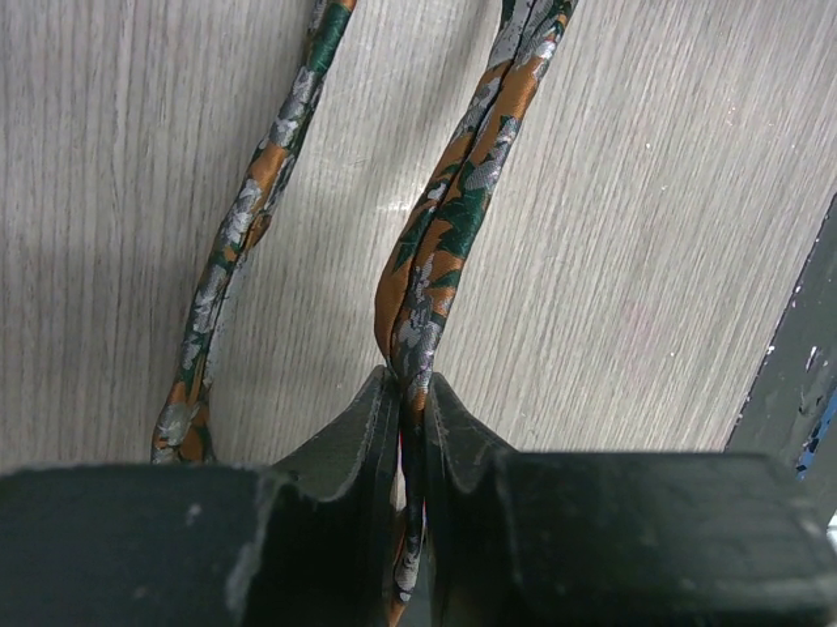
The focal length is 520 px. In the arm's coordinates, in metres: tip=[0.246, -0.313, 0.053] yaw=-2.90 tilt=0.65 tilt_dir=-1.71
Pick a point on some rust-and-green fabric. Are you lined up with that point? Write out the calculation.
Rust-and-green fabric: at (420, 277)
Spot straight below the gripper: (380, 338)
Error right in the image ≈ -0.004 m
Error up in the image ≈ 0.035 m
Image right, in the arm's axes = (cos(yaw), sin(yaw)) = (cos(-2.90), sin(-2.90)) = (-0.971, -0.239)
Image up, in the arm's axes = (-sin(yaw), cos(yaw)) = (0.239, -0.971)
Move = error right × image right + error up × image up = -0.004 × (-0.971, -0.239) + 0.035 × (0.239, -0.971) = (0.012, -0.033) m
New position = tip + move = (0.246, -0.313) + (0.012, -0.033) = (0.258, -0.346) m
Distance to move = √(0.012² + (-0.033)²) = 0.035 m
Lined up (within 0.02 m)? 0.035 ≥ 0.02, so no
